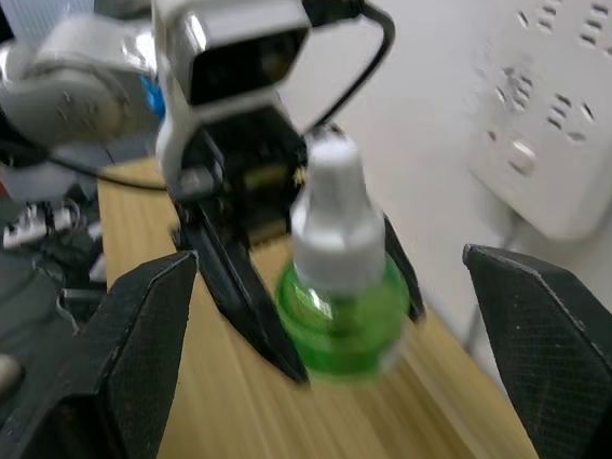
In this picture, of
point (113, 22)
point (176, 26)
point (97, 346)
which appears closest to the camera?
point (97, 346)

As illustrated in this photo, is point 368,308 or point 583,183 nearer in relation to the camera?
point 368,308

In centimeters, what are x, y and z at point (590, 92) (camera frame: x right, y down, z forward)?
(13.0, -6.3, 19.1)

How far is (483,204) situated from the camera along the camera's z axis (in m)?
0.313

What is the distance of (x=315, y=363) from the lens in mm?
139

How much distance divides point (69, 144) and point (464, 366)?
35.0 centimetres

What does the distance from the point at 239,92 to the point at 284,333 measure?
0.314 ft

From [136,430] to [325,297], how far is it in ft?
0.236

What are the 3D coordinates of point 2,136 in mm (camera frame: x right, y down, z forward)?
(-172, -53, 232)

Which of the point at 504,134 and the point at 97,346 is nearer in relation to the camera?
the point at 97,346

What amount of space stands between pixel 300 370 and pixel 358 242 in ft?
0.167

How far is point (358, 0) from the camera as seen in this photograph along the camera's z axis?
183mm

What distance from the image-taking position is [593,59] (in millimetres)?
186

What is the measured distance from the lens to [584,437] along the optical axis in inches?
2.55

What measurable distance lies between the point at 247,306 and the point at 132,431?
78 mm

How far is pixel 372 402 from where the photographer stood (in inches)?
13.54

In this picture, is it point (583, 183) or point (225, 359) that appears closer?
point (583, 183)

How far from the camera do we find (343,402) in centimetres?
34.3

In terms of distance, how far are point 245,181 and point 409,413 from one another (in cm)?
25.7

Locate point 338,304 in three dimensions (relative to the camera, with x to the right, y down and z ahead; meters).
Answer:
(0.010, 0.023, 0.130)

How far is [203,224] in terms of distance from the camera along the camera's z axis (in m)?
0.169

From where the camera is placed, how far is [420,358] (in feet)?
1.232

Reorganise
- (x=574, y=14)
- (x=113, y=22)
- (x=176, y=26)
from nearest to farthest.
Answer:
(x=176, y=26) < (x=574, y=14) < (x=113, y=22)
